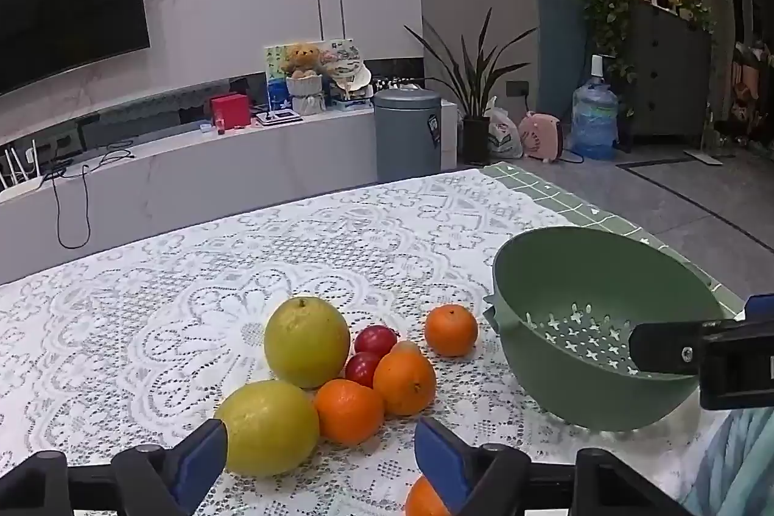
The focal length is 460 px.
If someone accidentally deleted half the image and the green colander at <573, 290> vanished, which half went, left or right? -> right
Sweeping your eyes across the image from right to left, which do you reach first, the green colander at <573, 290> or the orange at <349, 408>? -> the green colander
